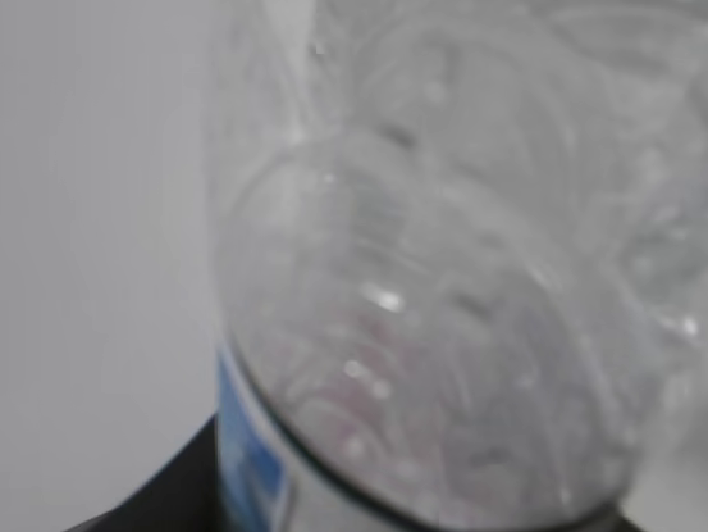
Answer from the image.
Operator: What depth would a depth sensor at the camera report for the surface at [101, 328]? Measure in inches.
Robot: ~12 inches.
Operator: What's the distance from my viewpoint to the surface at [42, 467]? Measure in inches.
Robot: ~11 inches.
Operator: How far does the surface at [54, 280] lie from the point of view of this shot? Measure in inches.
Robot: ~11 inches.
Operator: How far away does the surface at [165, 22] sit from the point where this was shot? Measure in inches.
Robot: ~12 inches.
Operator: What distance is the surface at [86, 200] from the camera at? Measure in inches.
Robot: ~12 inches.
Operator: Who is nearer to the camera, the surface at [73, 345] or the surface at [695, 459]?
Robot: The surface at [695, 459].
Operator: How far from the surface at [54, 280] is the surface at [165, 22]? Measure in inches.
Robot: ~5 inches.
